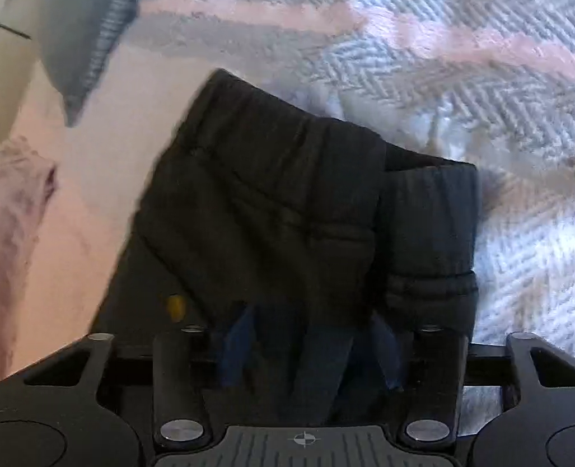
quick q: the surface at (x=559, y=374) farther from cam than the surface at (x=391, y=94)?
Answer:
no
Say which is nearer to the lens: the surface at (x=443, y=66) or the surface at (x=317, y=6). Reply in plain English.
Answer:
The closer one is the surface at (x=443, y=66).
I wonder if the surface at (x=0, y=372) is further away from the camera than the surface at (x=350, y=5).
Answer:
yes
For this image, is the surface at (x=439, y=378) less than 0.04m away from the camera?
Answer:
no
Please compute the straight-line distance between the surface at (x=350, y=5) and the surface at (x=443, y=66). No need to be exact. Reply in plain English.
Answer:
My estimate is 0.08m.
